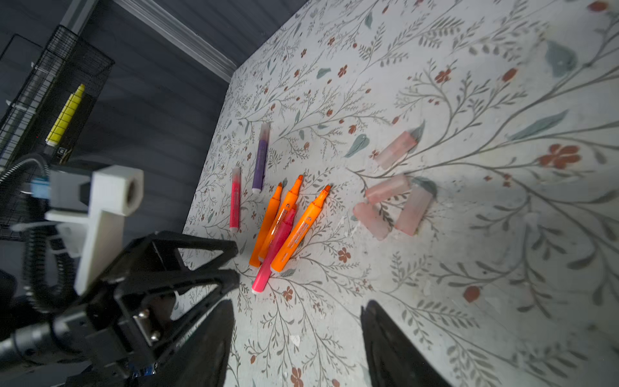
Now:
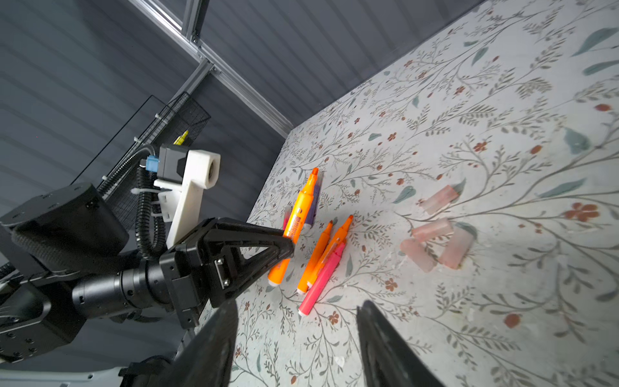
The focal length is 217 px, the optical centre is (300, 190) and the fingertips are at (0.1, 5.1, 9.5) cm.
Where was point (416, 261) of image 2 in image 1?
[370, 227]
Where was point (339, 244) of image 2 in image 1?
[289, 211]
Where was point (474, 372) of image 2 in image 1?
[429, 352]
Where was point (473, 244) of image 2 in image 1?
[432, 204]
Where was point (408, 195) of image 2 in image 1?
[361, 147]
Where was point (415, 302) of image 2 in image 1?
[369, 275]
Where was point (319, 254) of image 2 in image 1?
[269, 224]
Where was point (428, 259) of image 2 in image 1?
[382, 224]
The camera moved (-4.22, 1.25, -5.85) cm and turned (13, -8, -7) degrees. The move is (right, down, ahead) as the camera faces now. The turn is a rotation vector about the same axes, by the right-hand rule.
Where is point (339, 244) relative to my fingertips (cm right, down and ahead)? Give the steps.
Match in image 1: (289, 211)
Lens distortion: small
Without the rotation = (289, 211) rotated by (-13, 8, 7) degrees = (314, 263)
Disparity in x = 314 - 339 = -25 px
Pixels from centre = 314 - 300 = 14 px
Depth = (focal length × move right - pixels from centre × move ahead) / disparity = (217 × (-4.22) - 14 × (-5.85)) / (-25) = (-915.74 - (-81.9)) / (-25) = -833.84 / (-25) = 33.4 cm
Right of the camera ≈ 6.1 cm
Down from the camera ≈ 7.8 cm
Offset = (right, down, depth) - fingertips = (6.1, 7.8, 33.4) - (0.1, 5.1, 9.5) = (6.0, 2.7, 23.9) cm
Between the fingers? no
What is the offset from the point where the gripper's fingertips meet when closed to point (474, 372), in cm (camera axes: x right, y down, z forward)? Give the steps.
Match in image 1: (429, 352)
Lens distortion: small
Without the rotation = (429, 352) rotated by (-13, 8, 7) degrees = (484, 499)
Disparity in y = 499 - 372 = 127 px
Pixels from centre = 499 - 190 = 309 px
Depth = (focal length × move down - pixels from centre × move ahead) / disparity = (217 × 1.25 - 309 × (-5.85)) / 127 = (271.25 - (-1807.65)) / 127 = 2078.9 / 127 = 16.4 cm
Right of the camera ≈ 13.3 cm
Down from the camera ≈ 12.9 cm
Offset = (right, down, depth) - fingertips = (13.3, 12.9, 16.4) - (0.1, 5.1, 9.5) = (13.2, 7.8, 6.9) cm
Between the fingers? no
